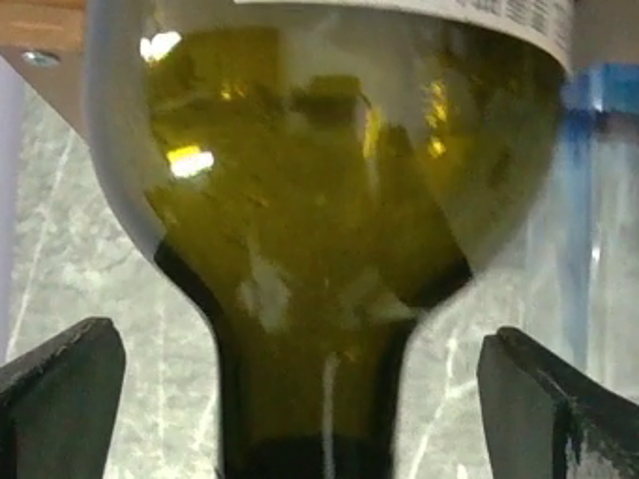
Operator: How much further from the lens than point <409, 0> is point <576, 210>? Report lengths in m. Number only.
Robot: 0.129
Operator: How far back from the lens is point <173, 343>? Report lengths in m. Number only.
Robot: 0.492
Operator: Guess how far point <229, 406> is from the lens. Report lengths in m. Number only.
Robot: 0.118
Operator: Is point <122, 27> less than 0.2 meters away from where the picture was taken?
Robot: yes
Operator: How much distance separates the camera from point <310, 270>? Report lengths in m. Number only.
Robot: 0.106
